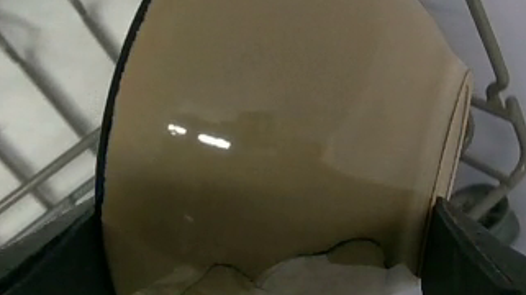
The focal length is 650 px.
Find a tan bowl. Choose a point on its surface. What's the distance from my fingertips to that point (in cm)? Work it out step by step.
Where the fingertips would meet: pixel (268, 207), depth ≈ 14.9 cm
Tan bowl: pixel (287, 113), depth ≈ 11.6 cm
Ahead = object depth - fingertip depth = 11.6 - 14.9 = -3.3 cm
Right of the fingertips ≈ 0.5 cm
Down from the fingertips ≈ -2.1 cm
Total distance = √(ahead² + right² + down²) = √((-3.3)² + 0.5² + (-2.1)²) = 3.9 cm
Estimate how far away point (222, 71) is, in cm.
11.5
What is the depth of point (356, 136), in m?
0.119
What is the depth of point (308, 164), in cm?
11.6
